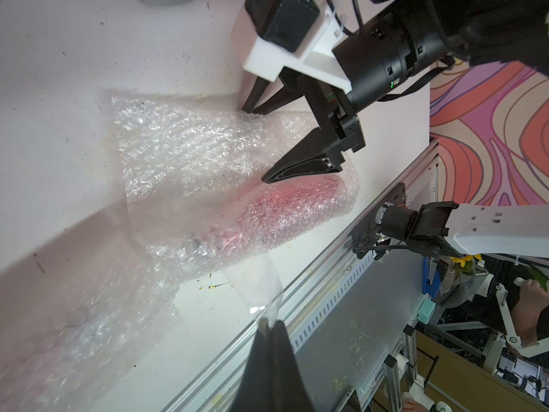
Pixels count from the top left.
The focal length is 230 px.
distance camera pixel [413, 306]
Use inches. Roughly 30.3 in
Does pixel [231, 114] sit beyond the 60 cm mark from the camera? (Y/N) N
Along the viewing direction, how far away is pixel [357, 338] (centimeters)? Roughly 55.9 cm
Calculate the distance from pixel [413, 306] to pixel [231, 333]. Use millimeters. Roughly 701 mm
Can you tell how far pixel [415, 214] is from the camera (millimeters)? Roughly 443 mm
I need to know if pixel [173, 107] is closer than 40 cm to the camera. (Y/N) Y
